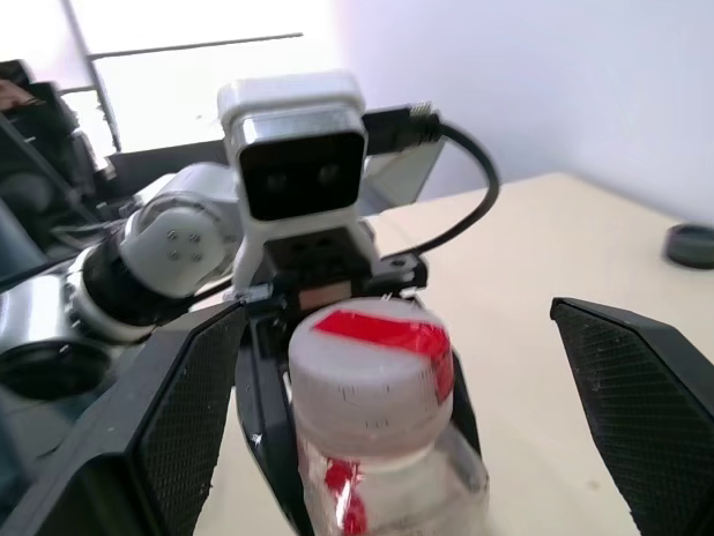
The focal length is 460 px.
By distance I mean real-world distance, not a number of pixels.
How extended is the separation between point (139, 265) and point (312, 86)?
0.501ft

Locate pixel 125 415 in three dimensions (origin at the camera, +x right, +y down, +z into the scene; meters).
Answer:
(-0.031, 0.020, 0.060)

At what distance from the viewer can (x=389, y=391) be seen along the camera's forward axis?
0.299ft

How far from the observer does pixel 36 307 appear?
267mm

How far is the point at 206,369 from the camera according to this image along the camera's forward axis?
0.077 metres

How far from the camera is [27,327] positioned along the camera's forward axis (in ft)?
0.845

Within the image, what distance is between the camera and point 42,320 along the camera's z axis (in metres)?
0.261

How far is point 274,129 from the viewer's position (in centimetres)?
13.0

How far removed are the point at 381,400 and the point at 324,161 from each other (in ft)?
0.273

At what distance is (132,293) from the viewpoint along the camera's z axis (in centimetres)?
25.5

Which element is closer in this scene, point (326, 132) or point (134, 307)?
point (326, 132)

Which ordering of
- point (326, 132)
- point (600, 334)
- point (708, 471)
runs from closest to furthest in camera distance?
point (708, 471) → point (600, 334) → point (326, 132)

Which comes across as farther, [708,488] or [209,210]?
[209,210]

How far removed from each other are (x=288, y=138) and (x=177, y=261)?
0.135 metres

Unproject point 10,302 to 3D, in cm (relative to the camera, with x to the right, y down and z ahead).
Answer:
(-20.6, 2.0, 27.1)

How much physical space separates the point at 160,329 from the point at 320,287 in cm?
8.6

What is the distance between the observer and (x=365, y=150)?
0.487ft

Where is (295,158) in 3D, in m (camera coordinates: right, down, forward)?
(-0.019, -0.033, 0.140)

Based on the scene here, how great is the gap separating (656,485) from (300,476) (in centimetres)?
7.9

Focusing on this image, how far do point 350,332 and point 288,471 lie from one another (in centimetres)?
4.6

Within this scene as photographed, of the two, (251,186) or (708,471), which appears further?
(251,186)

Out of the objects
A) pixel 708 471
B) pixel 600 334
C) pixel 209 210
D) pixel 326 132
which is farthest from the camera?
pixel 209 210

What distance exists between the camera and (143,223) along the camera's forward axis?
0.758 ft
